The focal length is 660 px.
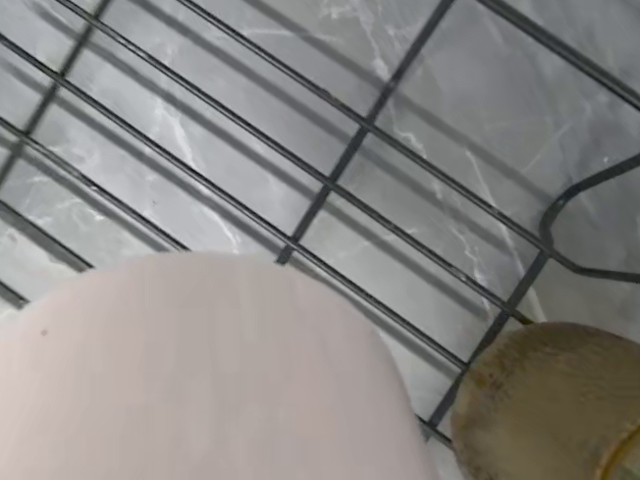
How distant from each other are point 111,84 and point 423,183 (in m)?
0.14

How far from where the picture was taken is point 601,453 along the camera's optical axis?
7.18 inches

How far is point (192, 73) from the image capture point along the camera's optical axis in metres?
0.28

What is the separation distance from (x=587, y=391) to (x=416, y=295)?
91 millimetres

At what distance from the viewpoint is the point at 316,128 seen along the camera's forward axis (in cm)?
28.1

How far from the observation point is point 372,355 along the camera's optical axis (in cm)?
9.7

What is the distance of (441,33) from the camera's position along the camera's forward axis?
29.0cm

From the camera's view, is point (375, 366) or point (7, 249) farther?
point (7, 249)

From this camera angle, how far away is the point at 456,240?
287 millimetres

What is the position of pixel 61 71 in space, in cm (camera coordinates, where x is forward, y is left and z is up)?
(26.7, 10.9, 6.7)

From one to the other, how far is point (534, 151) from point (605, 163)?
28 mm

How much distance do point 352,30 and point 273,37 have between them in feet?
0.11

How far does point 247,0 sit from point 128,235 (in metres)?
0.10

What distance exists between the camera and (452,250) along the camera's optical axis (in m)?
0.29

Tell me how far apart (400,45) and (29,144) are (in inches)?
6.22

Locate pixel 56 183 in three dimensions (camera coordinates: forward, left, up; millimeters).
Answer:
(265, 111, 23)

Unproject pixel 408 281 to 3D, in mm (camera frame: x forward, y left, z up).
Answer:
(283, -34, -17)

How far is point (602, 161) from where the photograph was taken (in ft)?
0.97

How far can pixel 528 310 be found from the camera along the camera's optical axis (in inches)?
11.39
